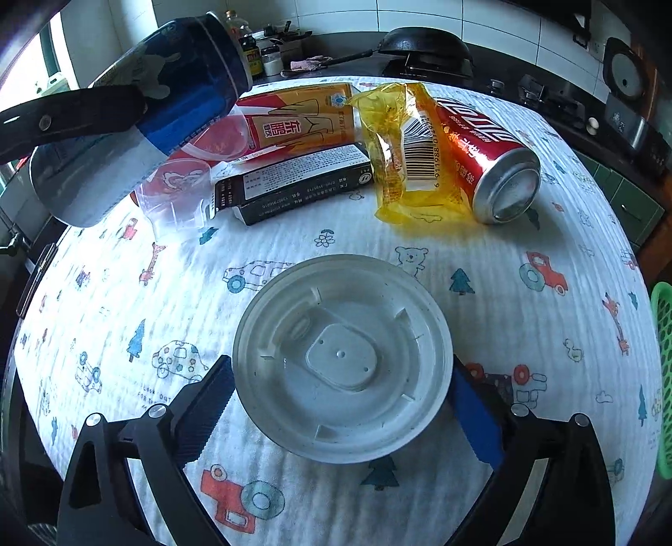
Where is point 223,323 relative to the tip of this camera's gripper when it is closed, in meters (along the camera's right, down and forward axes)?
(-0.066, -0.015, 0.010)

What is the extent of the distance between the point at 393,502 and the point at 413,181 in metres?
0.162

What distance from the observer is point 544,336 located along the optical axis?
0.113 meters

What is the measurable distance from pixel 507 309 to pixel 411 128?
120mm

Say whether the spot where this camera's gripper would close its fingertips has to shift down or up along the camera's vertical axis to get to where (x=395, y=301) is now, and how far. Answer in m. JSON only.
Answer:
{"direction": "up", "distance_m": 0.029}

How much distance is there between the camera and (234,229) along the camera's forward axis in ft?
0.595

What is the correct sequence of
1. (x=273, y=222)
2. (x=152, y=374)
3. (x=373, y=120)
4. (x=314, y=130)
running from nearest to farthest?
1. (x=152, y=374)
2. (x=373, y=120)
3. (x=273, y=222)
4. (x=314, y=130)

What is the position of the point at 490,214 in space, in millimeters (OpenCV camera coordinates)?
(100, -46, 141)

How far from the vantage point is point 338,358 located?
0.384 feet

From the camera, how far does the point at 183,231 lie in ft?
0.522

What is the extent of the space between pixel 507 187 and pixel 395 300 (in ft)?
0.325

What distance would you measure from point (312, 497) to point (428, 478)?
0.172 ft

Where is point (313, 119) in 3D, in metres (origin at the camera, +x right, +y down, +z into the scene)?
(-0.020, -0.149, 0.197)

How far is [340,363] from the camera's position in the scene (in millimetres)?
116

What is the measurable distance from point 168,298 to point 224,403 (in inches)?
3.91

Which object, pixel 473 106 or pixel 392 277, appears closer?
pixel 392 277

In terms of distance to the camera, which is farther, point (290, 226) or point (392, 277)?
point (290, 226)

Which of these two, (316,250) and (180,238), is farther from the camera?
(180,238)

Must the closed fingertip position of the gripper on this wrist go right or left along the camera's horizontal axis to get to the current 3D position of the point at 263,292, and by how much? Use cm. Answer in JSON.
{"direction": "left", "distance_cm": 3.6}

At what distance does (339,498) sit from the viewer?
8.6 centimetres

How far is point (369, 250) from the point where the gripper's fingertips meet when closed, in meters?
0.067

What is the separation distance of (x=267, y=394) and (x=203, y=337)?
59 mm

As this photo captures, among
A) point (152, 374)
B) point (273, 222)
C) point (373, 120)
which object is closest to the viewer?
point (152, 374)

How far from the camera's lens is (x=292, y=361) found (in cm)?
12.0

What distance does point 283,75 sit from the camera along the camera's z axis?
556 millimetres

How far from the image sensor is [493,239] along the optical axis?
0.153m

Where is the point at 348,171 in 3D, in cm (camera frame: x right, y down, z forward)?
(1.0, -8.4, 17.7)
